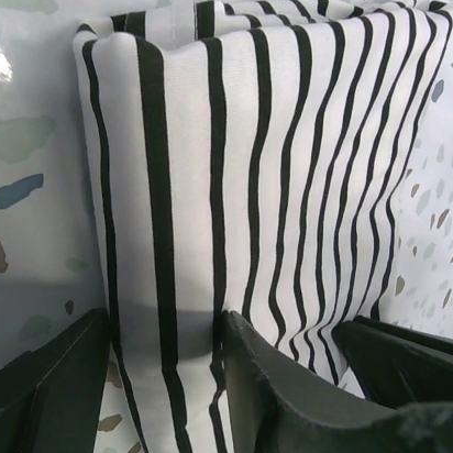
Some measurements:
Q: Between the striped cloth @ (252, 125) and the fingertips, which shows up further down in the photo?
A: The fingertips.
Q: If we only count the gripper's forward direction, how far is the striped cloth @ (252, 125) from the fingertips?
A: 1.4 in.
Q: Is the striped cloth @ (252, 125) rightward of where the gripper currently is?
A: Yes.
